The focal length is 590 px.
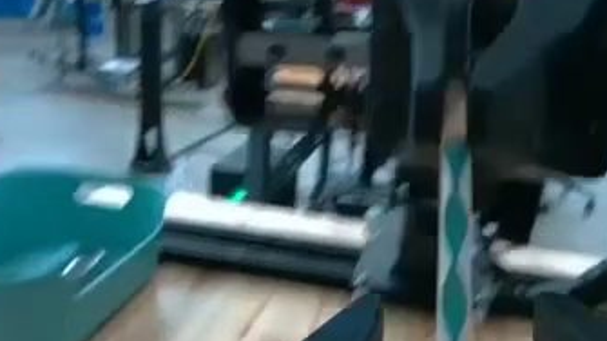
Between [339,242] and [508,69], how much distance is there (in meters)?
0.491

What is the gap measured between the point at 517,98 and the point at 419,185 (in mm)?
359

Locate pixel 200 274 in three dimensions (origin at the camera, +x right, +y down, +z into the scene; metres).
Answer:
(-0.091, 0.096, 0.556)

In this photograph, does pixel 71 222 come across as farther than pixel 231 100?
Yes

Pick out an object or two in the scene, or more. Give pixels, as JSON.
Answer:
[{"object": "light blue-green handle", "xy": [453, 305]}]

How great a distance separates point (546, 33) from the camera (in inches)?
5.64

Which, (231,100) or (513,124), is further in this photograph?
(231,100)

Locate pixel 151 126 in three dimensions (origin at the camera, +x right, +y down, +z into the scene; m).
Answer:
(-0.811, -0.235, 3.477)

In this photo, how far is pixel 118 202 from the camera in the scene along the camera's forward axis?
56.0cm

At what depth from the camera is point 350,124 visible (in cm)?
20.1

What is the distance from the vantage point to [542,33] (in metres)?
0.143

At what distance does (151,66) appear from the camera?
3386 mm

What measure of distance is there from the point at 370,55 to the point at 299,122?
0.048 m

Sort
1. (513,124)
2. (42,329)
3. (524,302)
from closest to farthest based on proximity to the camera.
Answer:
(513,124) → (42,329) → (524,302)

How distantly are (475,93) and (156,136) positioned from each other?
3.479 metres

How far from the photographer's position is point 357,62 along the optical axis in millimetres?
192

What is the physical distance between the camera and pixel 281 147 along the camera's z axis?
1.851 meters

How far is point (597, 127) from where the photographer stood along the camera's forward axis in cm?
15.1
